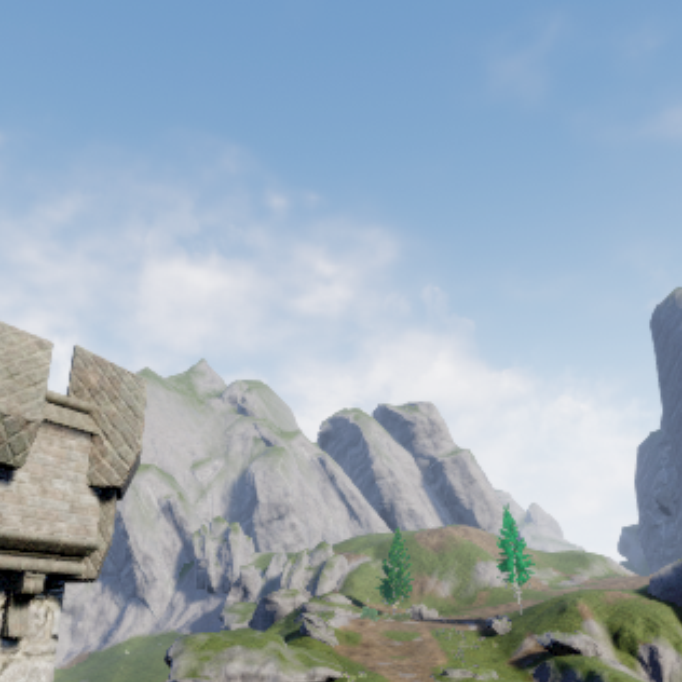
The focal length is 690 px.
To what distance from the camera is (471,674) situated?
52101mm

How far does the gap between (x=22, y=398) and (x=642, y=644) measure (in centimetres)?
6426

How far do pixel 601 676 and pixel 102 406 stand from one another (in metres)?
50.8

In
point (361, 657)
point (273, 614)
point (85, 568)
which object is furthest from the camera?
point (273, 614)

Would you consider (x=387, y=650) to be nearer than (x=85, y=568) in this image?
No

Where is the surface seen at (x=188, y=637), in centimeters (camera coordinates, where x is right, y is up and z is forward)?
(-1271, -2444, 5612)

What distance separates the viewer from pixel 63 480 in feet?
33.1

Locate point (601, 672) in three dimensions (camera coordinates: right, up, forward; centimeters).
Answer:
(1845, -2388, 5074)

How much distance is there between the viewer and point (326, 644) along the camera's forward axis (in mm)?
62304

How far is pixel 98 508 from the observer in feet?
34.7

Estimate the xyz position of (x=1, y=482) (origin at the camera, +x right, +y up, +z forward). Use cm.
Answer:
(-466, -194, 916)

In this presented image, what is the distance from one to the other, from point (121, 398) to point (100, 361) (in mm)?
725

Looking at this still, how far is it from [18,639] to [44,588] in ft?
2.51

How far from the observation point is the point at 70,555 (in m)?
10.0

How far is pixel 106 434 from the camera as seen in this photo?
425 inches

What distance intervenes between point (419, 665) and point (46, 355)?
2148 inches

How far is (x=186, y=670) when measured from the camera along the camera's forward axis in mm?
52064

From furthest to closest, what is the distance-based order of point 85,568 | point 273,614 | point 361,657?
point 273,614
point 361,657
point 85,568

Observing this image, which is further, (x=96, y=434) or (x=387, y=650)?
(x=387, y=650)

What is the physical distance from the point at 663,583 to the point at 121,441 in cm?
7194

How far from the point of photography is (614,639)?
61691 mm

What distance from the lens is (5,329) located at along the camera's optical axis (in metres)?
9.09

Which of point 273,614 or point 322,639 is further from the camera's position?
point 273,614
